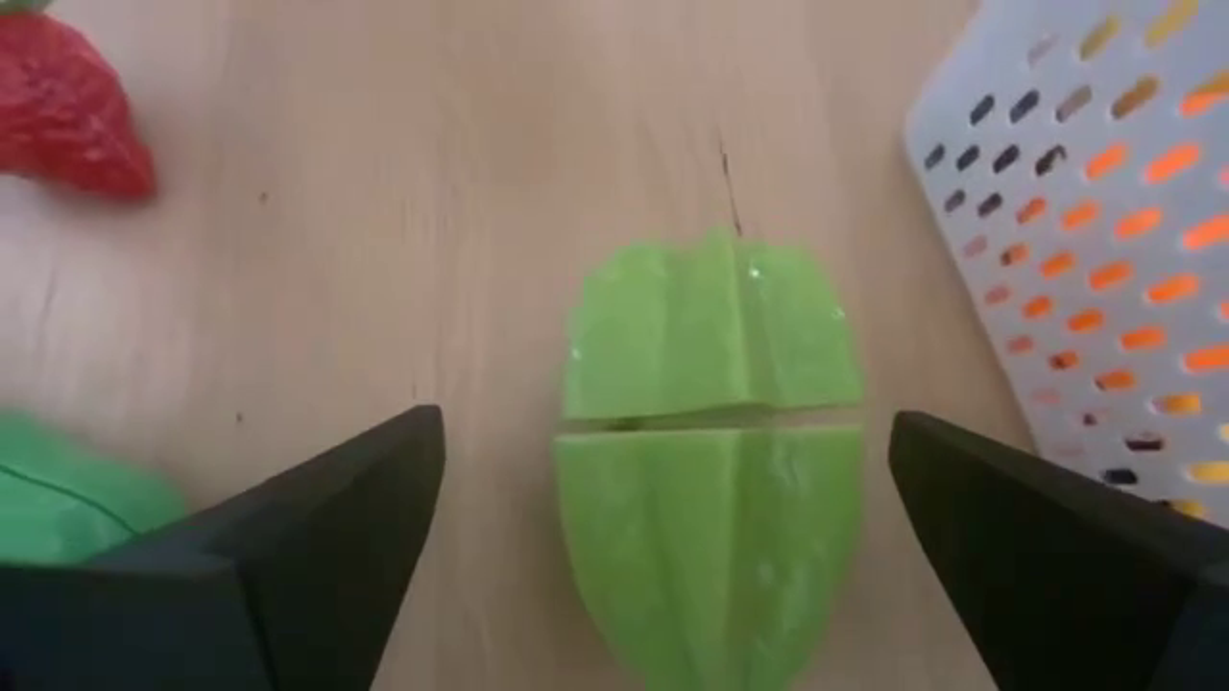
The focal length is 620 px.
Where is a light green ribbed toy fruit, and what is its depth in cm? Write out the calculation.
Location: (711, 511)
Edge pixels: (555, 461), (857, 461)
Apparent span = 857 − 555 = 302 px
Physical span ≈ 4.7 cm
Distance = focal length × physical span / apparent span = 620 × 4.7 / 302 = 9.6 cm
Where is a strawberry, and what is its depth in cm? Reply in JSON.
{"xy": [70, 142], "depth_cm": 11.3}
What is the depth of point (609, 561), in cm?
9.7
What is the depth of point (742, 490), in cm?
9.3
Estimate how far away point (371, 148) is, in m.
0.14
